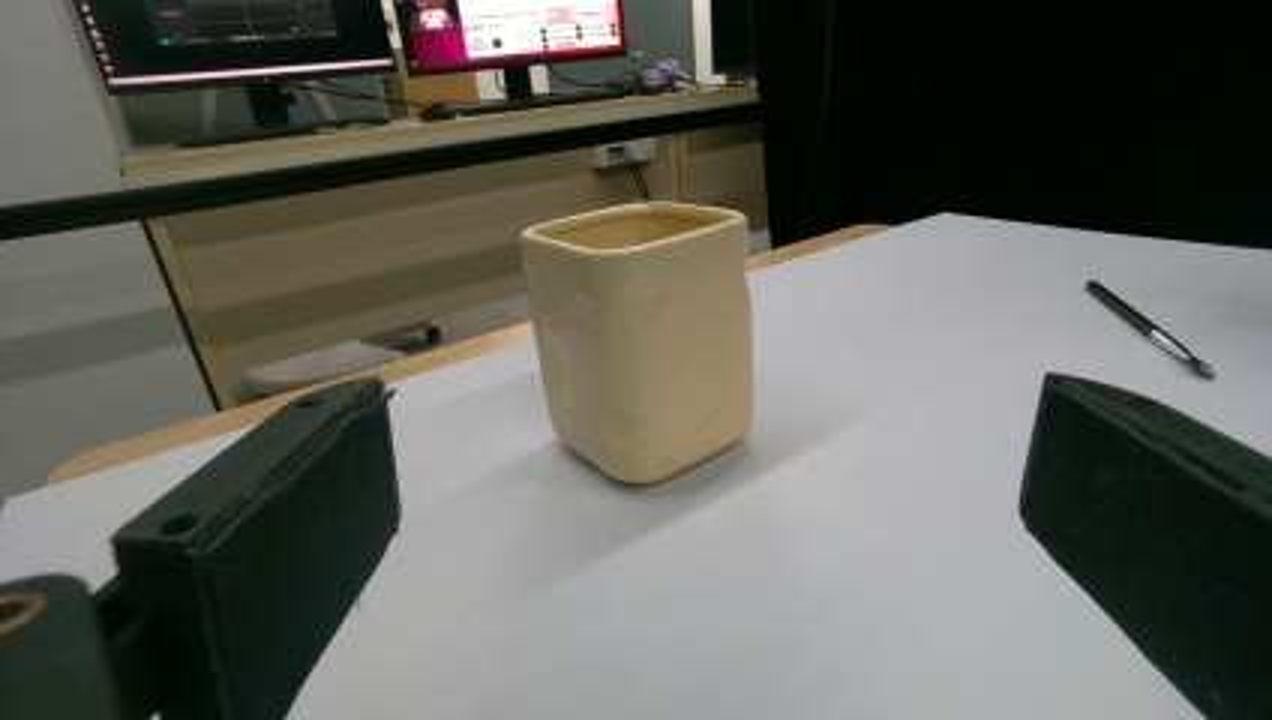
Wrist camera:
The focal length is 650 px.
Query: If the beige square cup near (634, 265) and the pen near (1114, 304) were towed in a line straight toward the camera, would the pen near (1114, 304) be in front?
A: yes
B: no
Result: B: no
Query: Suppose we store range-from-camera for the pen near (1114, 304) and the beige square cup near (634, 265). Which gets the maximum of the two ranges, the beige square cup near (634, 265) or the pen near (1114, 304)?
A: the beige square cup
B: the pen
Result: B: the pen
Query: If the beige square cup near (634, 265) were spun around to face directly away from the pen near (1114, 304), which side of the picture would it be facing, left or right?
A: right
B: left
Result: B: left
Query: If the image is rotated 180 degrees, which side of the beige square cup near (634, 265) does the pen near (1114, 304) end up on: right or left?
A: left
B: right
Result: A: left
